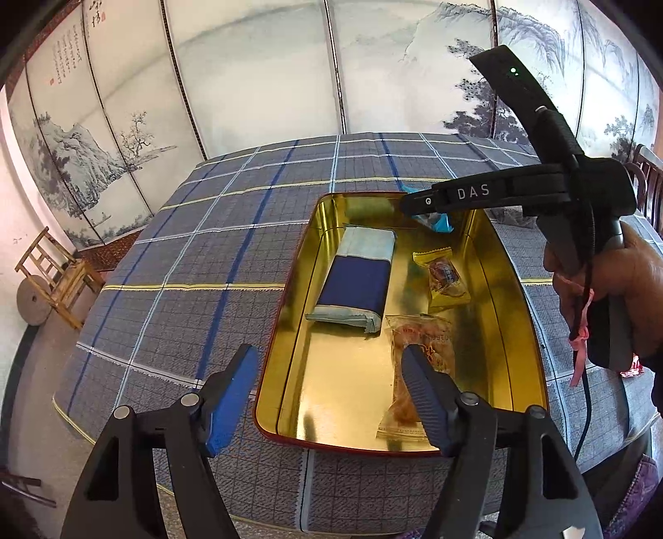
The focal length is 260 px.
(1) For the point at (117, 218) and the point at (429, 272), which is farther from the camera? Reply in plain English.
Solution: The point at (117, 218), by depth.
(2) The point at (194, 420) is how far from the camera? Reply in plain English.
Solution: Estimated at 65 millimetres.
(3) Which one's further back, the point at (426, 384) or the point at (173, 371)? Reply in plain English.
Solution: The point at (173, 371) is more distant.
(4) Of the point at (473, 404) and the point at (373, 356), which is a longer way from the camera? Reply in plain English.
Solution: I think the point at (373, 356).
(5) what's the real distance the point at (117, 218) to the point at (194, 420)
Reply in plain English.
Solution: They're about 1509 millimetres apart.
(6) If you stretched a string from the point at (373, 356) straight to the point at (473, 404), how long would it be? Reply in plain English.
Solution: Just about 125 millimetres.
